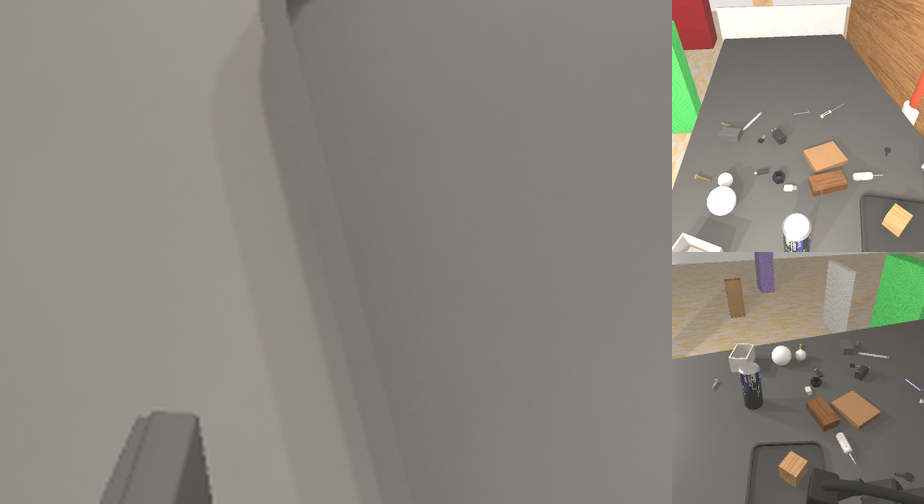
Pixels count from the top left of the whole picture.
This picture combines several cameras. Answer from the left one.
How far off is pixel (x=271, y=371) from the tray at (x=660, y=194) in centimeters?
8.7
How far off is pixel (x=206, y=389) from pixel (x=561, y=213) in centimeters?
8.1
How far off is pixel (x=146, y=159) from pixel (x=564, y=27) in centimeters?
9.3
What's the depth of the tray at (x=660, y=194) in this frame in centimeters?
16.5
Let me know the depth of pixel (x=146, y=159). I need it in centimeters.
18.1
